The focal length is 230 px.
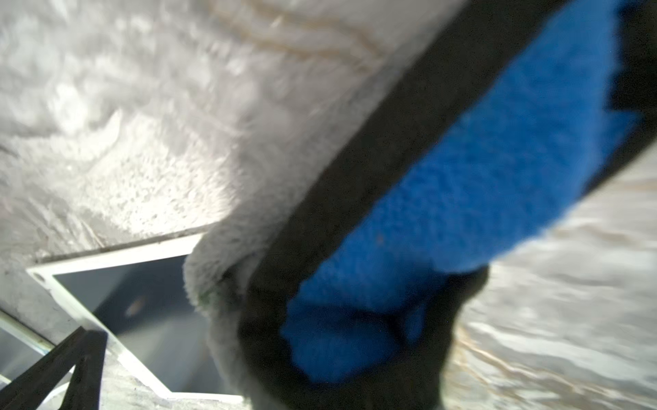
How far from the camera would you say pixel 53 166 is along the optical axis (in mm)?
111

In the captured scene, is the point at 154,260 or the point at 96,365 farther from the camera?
the point at 96,365

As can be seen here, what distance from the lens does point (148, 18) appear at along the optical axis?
0.072m

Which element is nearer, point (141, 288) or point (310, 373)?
point (310, 373)

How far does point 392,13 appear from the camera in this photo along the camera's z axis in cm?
6.0

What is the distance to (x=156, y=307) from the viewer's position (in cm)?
15.1

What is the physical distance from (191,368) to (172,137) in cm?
18.6

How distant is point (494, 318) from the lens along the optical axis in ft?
0.335

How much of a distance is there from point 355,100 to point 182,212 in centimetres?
9.0

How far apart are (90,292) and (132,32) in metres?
0.173

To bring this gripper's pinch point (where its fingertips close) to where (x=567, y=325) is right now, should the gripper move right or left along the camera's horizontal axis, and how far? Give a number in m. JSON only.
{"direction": "right", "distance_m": 0.101}

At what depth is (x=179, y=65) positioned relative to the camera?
77mm

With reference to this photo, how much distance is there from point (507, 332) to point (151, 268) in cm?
18.6

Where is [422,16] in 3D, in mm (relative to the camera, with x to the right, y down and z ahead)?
(26, -45, 60)

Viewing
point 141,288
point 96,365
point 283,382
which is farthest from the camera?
point 96,365

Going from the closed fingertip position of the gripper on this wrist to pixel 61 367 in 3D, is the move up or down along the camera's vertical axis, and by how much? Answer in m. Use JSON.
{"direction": "down", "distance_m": 0.066}

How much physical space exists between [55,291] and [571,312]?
309mm

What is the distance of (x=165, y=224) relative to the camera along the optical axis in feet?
0.372

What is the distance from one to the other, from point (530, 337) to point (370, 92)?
12.2cm

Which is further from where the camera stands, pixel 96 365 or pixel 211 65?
pixel 96 365

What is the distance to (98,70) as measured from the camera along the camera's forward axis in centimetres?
8.3

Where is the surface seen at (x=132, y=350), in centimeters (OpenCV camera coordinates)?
(-15.9, 11.6, 19.3)

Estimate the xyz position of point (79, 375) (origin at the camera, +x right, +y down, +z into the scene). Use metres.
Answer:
(-0.185, 0.124, 0.176)

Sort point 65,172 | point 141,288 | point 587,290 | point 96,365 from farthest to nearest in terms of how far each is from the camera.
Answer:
1. point 96,365
2. point 141,288
3. point 65,172
4. point 587,290

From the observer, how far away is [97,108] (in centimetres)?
9.1

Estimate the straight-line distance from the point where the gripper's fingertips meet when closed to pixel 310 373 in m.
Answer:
0.033

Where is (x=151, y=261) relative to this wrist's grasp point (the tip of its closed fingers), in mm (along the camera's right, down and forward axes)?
(-96, -20, 34)
